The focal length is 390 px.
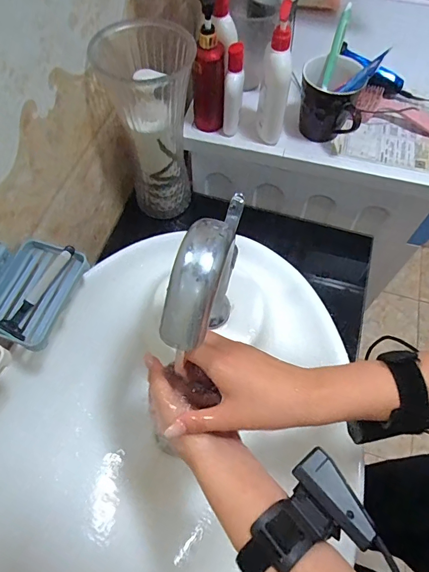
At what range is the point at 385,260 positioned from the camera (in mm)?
789

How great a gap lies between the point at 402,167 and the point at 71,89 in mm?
523

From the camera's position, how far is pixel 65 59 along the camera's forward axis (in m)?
0.475

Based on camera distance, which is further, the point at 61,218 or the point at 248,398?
the point at 61,218

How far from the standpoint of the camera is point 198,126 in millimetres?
675

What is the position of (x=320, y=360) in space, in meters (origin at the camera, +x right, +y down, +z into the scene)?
(0.131, 0.093, 0.481)

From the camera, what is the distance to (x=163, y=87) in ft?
1.621

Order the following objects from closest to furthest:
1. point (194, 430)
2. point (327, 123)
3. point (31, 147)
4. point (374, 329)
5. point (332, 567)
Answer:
point (332, 567) < point (194, 430) < point (31, 147) < point (327, 123) < point (374, 329)

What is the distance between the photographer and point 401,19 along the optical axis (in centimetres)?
92.6

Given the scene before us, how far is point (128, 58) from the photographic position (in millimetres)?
563

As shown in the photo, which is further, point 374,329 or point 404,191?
point 374,329

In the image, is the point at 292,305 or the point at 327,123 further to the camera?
the point at 327,123

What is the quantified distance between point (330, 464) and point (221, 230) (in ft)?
0.669

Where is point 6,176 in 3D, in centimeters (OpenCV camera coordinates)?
(-23.4, -12.3, 43.7)

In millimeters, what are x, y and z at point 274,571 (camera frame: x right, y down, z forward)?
(40, 191, 259)

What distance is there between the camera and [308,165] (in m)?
0.653

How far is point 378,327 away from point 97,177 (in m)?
1.100

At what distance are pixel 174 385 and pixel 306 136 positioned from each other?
1.684 ft

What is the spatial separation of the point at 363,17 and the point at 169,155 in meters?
0.708

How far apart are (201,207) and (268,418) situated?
542 mm

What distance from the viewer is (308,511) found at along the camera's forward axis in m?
0.291

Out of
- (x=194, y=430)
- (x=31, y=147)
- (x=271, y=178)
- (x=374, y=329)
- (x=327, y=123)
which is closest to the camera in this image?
(x=194, y=430)

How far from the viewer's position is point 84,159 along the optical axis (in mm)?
584
